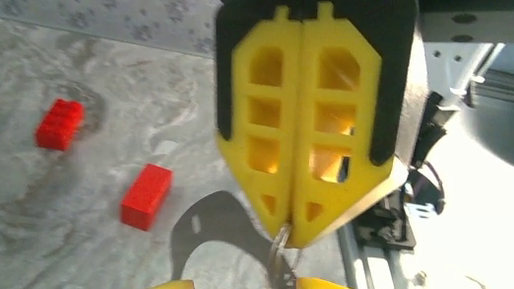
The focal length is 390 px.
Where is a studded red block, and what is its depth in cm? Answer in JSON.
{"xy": [57, 129], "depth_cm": 41.9}
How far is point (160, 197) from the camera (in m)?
0.38
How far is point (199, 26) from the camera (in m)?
0.69
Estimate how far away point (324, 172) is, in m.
0.11
